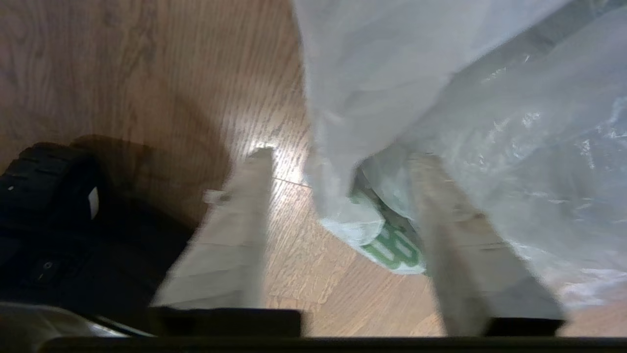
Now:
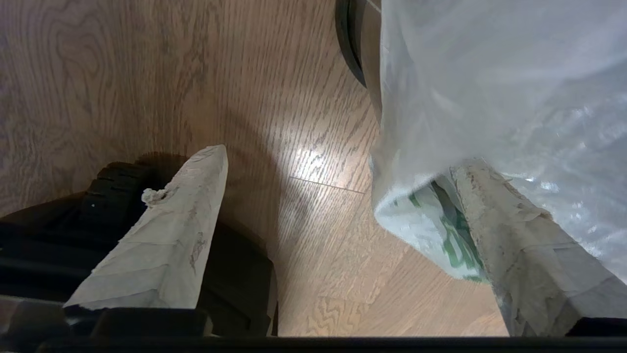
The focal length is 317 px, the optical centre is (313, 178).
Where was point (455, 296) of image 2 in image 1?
[405, 296]
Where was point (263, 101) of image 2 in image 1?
[216, 87]
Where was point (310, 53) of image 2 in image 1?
[268, 40]
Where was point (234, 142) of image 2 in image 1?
[184, 129]
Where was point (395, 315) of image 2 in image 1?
[347, 316]
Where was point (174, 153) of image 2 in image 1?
[115, 137]
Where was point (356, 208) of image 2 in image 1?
[310, 205]
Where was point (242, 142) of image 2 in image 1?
[193, 130]
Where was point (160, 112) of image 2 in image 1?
[101, 91]
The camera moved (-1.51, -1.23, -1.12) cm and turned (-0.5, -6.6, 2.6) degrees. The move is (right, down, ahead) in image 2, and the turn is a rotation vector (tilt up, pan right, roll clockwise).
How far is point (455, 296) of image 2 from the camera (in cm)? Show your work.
Same point in image 1: (405, 296)
Lens distortion: small
Without the rotation = (405, 296) rotated by (0.5, 6.6, -2.6) degrees = (451, 292)
Parallax in x = 451 - 455 = -4 px, too small to triangulate
Depth: about 70.7 cm
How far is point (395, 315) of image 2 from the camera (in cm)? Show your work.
Same point in image 1: (347, 316)
Lens distortion: small
Without the rotation = (347, 316) rotated by (0.5, 6.6, -2.6) degrees = (391, 313)
Parallax in x = 391 - 395 = -4 px, too small to triangulate
Depth: about 75.7 cm
